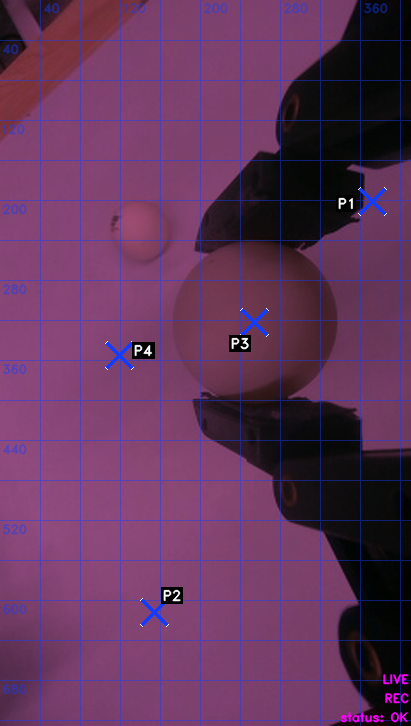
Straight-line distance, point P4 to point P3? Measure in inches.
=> 8 in
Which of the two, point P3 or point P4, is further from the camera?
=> Point P4
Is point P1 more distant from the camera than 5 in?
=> Yes
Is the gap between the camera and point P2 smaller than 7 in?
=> No
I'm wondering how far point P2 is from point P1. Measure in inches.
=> 12 in
